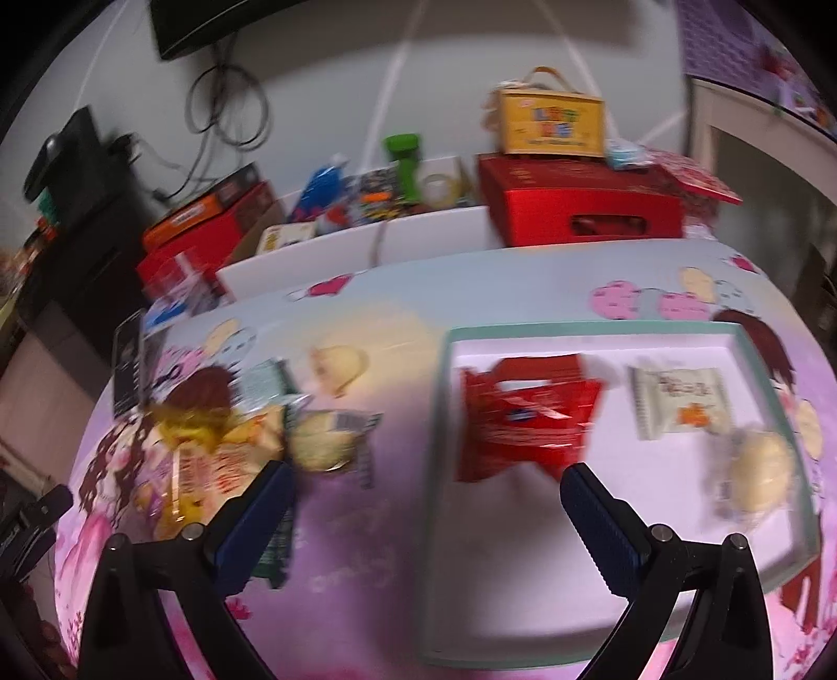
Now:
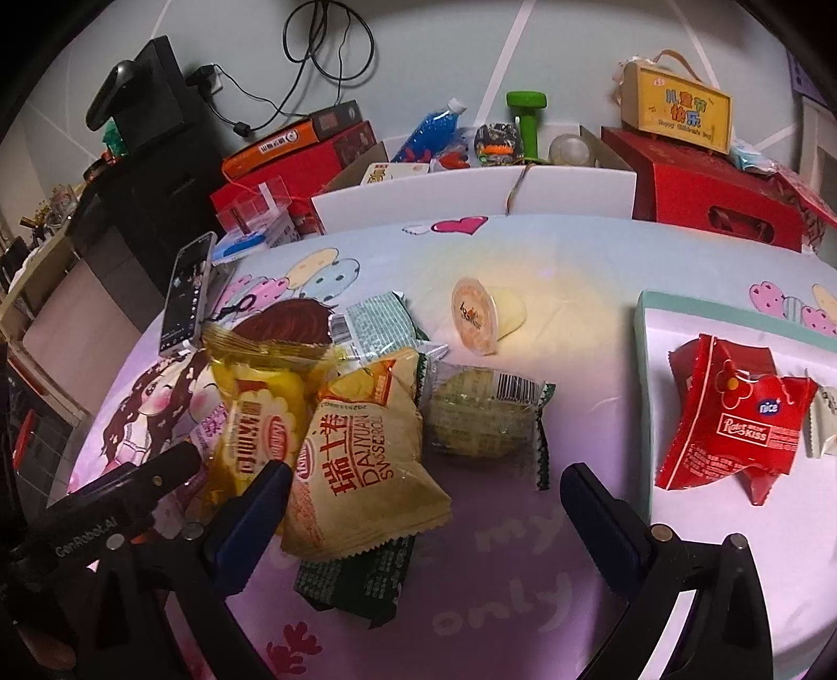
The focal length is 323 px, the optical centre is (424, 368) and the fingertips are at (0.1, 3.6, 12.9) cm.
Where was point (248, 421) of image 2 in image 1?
[182, 463]
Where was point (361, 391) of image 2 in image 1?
[241, 437]
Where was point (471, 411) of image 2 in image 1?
[315, 441]
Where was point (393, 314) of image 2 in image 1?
[270, 377]
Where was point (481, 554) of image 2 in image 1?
[335, 535]
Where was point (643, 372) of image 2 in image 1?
[442, 396]
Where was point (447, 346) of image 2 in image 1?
[309, 395]
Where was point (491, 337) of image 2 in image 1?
[335, 385]
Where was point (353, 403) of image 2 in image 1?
[237, 444]
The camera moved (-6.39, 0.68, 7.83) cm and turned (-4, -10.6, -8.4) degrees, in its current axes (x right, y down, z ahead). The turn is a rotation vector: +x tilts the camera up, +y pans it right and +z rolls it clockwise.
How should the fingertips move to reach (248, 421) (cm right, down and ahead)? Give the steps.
Match in image 1: (182, 463)
Lens distortion: too large to triangulate
Depth by eye ≈ 12.1 cm
Right of the camera ≈ -7.4 cm
Down from the camera ≈ 2.2 cm
From the fingertips = (right, down, depth) − fingertips = (-7.4, 2.2, 12.1) − (0.1, 3.6, 12.9) = (-7.5, -1.4, -0.8) cm
If I closed now, would that point be between the fingertips? no
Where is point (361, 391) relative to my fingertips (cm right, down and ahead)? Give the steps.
Match in image 1: (241, 437)
Lens distortion: too large to triangulate
Depth by eye ≈ 13.5 cm
Right of the camera = (x − centre x) × depth / focal length = (361 − 424) × 13.5 / 323 = -2.6 cm
Down from the camera = (y − centre y) × depth / focal length = (391 − 368) × 13.5 / 323 = 1.0 cm
From the fingertips = (right, down, depth) − fingertips = (-2.6, 1.0, 13.5) − (0.1, 3.6, 12.9) = (-2.7, -2.6, 0.6) cm
If I closed now, would that point be between the fingertips? no
